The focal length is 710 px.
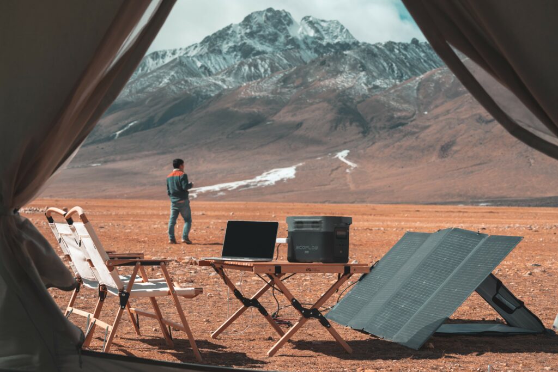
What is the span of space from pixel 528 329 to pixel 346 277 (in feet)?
7.18

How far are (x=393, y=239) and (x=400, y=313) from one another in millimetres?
14092

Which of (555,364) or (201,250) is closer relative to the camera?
(555,364)

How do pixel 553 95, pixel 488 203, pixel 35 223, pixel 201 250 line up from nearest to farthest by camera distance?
1. pixel 553 95
2. pixel 201 250
3. pixel 35 223
4. pixel 488 203

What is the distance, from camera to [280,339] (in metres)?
6.22

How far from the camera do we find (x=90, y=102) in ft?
16.0

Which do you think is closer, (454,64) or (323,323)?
(454,64)

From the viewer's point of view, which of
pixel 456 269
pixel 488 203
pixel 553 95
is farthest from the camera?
pixel 488 203

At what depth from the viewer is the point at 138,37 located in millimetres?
5027

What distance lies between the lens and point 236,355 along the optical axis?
5887 mm

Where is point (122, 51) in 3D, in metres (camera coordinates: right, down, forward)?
(-1.08, -0.93, 4.93)

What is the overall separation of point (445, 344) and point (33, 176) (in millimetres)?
3889

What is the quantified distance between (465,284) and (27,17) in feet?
13.7

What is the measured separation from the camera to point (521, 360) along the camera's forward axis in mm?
5789

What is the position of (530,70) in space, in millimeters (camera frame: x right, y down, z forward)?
(1618, -743, 4590)

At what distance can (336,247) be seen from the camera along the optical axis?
5.84m

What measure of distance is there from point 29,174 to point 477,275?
3.87 m

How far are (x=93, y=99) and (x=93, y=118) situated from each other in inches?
5.5

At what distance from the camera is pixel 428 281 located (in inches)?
262

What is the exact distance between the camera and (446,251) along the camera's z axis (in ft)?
22.6

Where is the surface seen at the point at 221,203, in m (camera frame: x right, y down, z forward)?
(-5.00, 1.52, 62.09)

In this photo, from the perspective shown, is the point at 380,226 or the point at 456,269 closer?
the point at 456,269

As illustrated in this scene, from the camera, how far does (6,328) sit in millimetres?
4469
